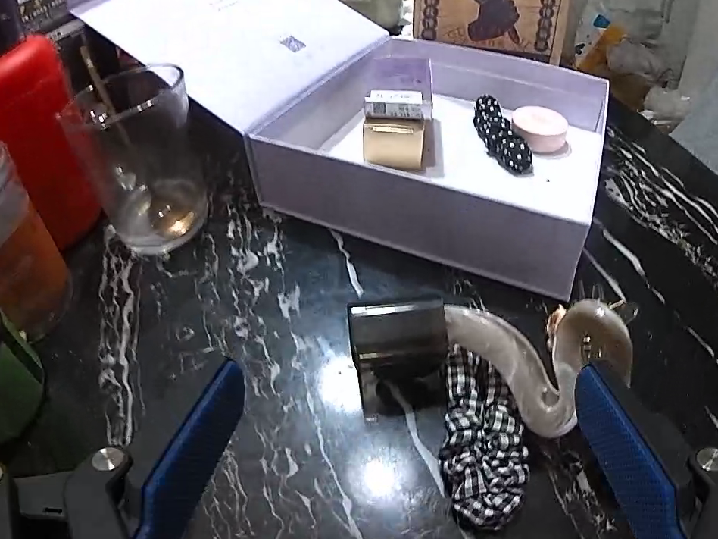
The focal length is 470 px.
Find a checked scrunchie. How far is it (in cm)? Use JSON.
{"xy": [485, 458], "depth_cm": 17.5}
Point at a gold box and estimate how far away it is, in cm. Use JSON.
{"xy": [392, 143], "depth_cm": 33.8}
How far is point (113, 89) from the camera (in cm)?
26.8
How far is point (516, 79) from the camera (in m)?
0.416
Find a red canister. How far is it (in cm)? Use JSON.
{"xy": [30, 105], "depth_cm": 22.4}
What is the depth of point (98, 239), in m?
0.299
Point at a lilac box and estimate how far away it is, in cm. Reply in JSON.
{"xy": [270, 54], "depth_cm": 34.5}
